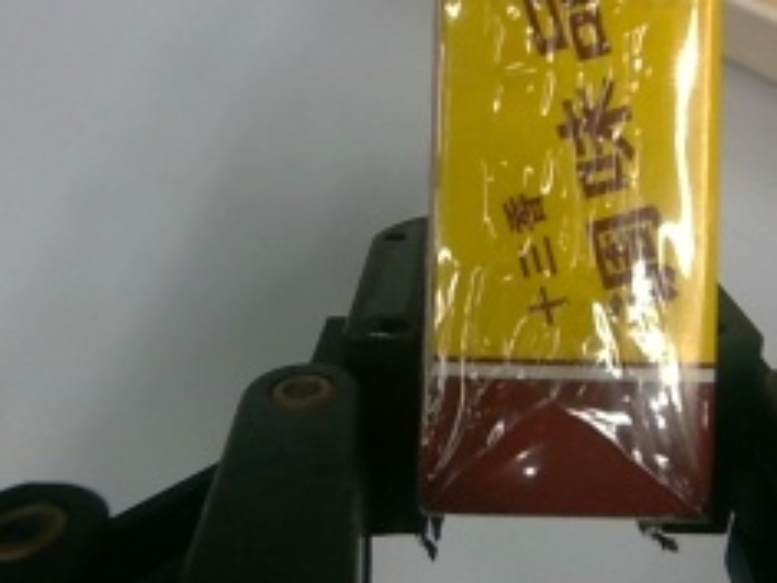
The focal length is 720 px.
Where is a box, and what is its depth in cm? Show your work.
Position in the image: (574, 172)
Edges: (436, 183), (716, 191)
Size in the image = sqrt((716 - 436)^2 + (191 - 183)^2) = 280 px
Actual size ≈ 2.9 cm
Distance from the camera = focal length * actual size / size in the image = 720 * 2.9 / 280 = 7.5 cm
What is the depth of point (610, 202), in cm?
7.4
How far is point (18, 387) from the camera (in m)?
0.248
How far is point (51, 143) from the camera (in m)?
0.254
